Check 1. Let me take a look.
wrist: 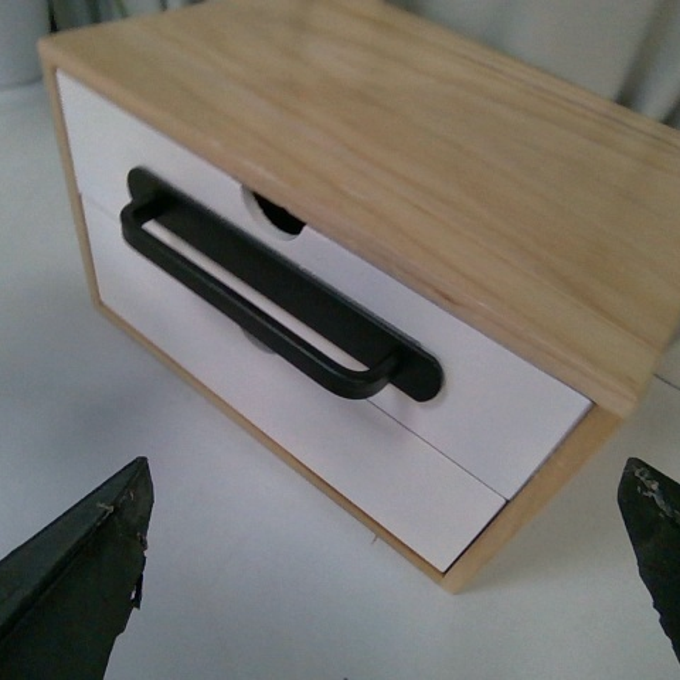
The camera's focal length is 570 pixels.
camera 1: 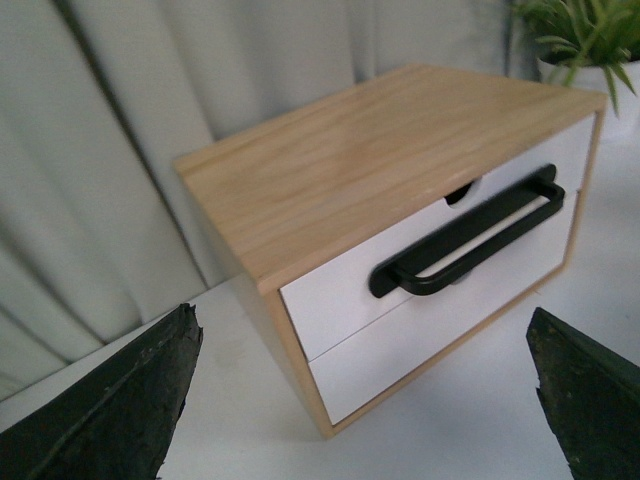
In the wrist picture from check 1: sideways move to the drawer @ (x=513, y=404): 6.9 cm right.
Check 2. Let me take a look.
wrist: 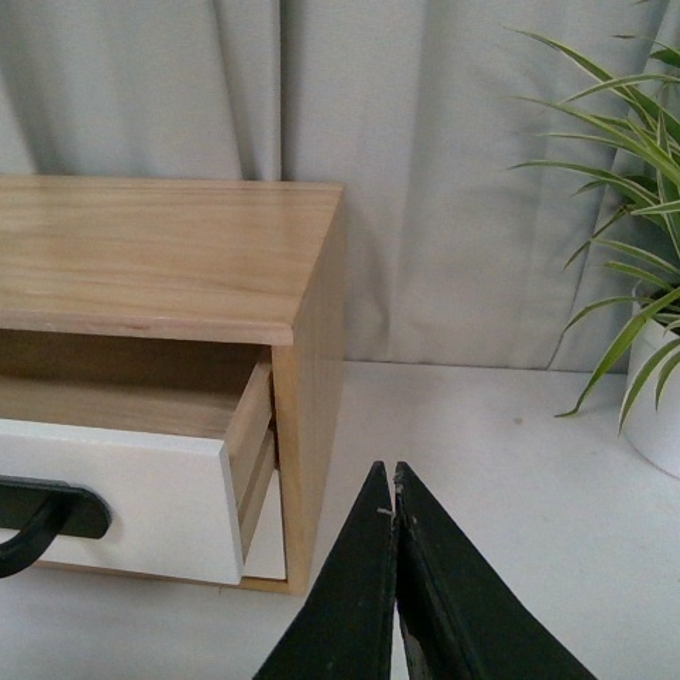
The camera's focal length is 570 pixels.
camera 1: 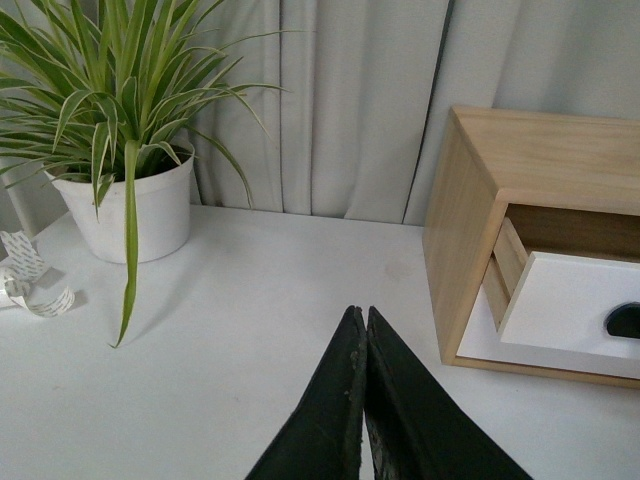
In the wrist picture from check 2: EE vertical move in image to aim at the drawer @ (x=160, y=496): Down.
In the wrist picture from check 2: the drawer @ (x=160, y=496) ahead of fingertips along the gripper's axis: 9.1 cm.
